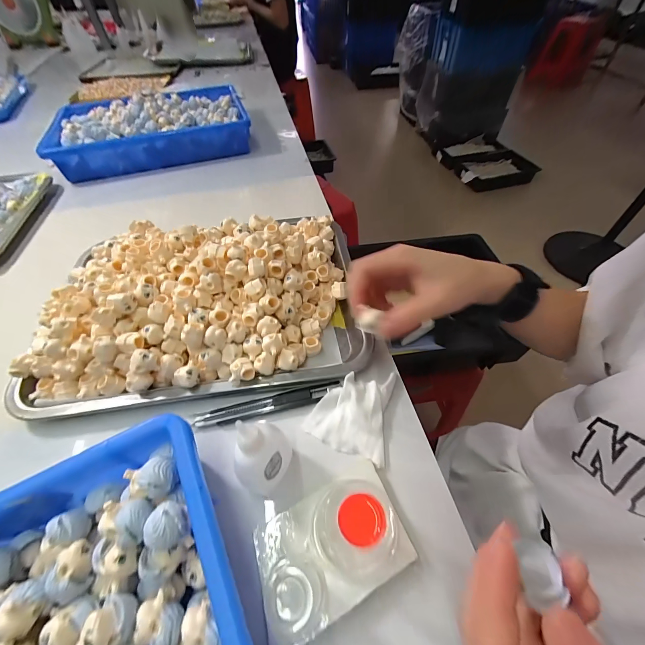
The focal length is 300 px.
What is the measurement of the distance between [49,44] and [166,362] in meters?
1.623

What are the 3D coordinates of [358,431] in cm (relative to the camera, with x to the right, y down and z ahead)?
(3.1, 9.4, 25.6)

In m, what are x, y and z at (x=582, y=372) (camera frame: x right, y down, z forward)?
(0.260, 0.050, 0.298)

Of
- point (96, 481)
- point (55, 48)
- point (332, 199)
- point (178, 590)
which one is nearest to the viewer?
point (178, 590)

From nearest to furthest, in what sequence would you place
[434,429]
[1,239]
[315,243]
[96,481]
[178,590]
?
[178,590]
[96,481]
[315,243]
[1,239]
[434,429]

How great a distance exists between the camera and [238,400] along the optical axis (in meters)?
0.282

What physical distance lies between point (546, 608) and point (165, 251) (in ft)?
1.255

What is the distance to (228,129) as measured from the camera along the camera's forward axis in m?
0.558

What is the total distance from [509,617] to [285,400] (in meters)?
0.199

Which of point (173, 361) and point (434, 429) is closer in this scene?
point (173, 361)

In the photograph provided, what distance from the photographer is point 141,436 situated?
21.0 centimetres

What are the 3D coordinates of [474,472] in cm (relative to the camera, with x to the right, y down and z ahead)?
(18.0, 17.7, 35.2)

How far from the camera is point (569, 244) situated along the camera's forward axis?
1485 millimetres

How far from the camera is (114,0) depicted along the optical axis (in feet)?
3.818

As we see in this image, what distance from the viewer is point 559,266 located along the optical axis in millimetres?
1430

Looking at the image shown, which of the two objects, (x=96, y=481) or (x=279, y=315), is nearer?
(x=96, y=481)

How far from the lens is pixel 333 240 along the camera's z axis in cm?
41.3

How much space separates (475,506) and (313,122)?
2773mm

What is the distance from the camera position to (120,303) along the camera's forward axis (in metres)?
0.275

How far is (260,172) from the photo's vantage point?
0.624 metres

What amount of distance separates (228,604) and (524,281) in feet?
1.001

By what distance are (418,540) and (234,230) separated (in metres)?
0.347

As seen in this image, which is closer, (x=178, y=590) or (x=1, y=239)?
(x=178, y=590)
